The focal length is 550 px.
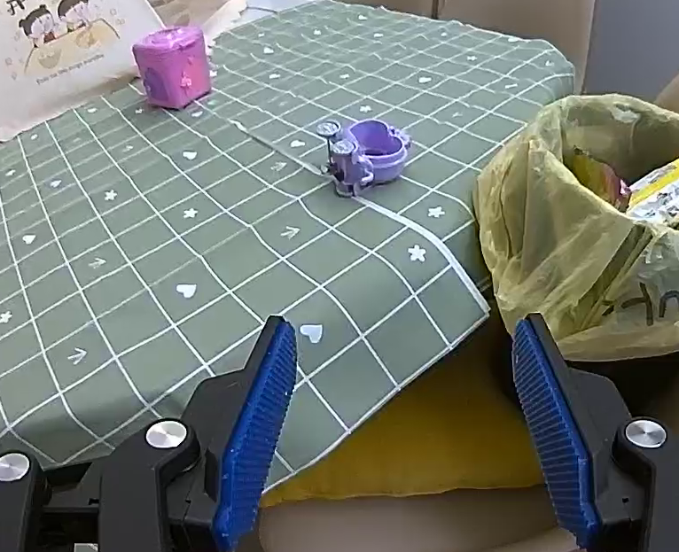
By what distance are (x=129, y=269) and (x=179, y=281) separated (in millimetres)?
56

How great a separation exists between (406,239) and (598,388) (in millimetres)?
333

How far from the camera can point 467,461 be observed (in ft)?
1.799

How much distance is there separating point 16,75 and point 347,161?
624mm

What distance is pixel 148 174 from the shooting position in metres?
0.563

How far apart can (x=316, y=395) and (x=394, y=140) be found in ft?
0.788

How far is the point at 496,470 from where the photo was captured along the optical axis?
548 mm

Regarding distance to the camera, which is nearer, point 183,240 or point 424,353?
point 424,353

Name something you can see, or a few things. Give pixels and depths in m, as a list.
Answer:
- bag (625, 272): 0.327 m

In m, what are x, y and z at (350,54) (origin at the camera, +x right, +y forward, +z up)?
(0.012, 0.749, 0.319)

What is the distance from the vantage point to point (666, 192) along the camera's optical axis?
0.394 metres

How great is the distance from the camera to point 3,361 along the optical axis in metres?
0.375

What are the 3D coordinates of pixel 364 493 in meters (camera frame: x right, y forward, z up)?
(0.022, 0.562, -0.236)

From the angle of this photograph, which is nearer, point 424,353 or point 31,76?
point 424,353

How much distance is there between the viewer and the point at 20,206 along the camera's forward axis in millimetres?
553

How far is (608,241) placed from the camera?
0.328m

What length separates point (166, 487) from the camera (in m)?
0.079

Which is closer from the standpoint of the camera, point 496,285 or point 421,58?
point 496,285
